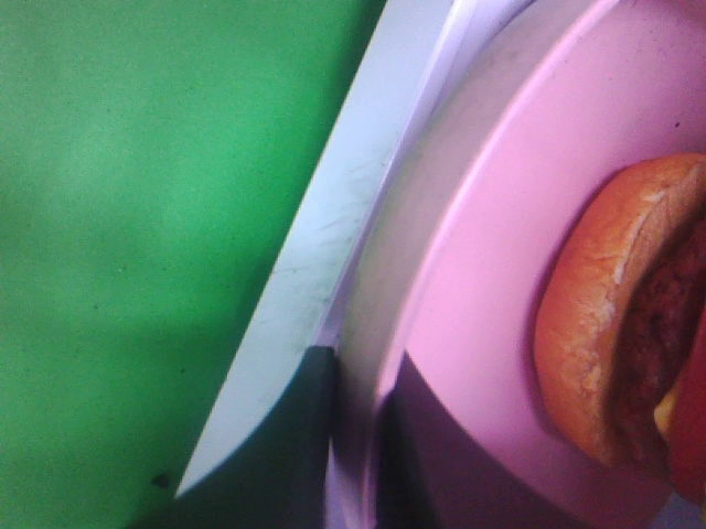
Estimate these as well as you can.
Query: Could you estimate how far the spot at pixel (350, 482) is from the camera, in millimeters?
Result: around 99 mm
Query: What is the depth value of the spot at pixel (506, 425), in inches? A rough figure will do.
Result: around 6 in
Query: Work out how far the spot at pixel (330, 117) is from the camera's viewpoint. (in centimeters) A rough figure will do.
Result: around 19 cm
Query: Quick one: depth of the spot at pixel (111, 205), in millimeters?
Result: around 150 mm
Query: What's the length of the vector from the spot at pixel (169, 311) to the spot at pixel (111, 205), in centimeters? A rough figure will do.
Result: around 4 cm
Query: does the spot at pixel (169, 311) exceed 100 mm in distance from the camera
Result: yes
